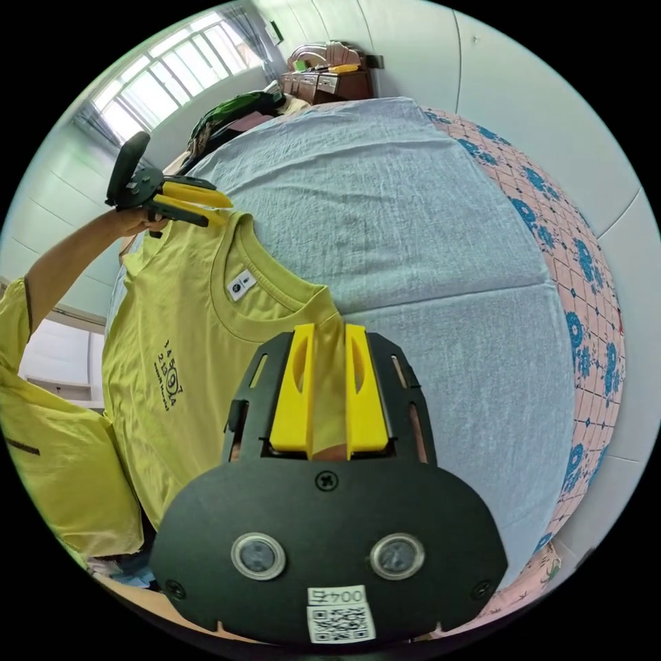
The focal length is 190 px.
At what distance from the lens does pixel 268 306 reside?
0.143 metres

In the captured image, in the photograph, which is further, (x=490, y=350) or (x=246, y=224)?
(x=246, y=224)

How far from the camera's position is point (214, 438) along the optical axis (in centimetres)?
14.1

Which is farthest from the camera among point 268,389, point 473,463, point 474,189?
point 474,189

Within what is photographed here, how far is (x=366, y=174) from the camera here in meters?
0.163

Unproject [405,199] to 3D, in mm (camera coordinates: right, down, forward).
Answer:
(70, -130, 149)

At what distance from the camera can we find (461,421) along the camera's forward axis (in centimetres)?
10.9

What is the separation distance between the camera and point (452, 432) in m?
0.108

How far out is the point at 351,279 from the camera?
14.4cm

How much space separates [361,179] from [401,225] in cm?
8.0

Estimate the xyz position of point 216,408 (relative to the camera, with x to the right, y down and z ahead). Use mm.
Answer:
(-100, 63, 143)

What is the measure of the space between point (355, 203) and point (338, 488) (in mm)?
202

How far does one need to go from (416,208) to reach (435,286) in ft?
0.261

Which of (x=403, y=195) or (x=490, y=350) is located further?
(x=403, y=195)

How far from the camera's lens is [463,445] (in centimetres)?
10.6

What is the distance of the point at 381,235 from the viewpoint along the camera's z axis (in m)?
0.143

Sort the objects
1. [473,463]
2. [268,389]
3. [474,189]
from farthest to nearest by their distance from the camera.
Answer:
[474,189]
[473,463]
[268,389]

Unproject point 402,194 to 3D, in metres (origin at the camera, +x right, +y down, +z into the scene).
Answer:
(0.069, -0.137, 0.151)

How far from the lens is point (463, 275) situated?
0.131 metres

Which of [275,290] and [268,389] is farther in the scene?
[275,290]

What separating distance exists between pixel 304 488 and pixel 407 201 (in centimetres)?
21.3
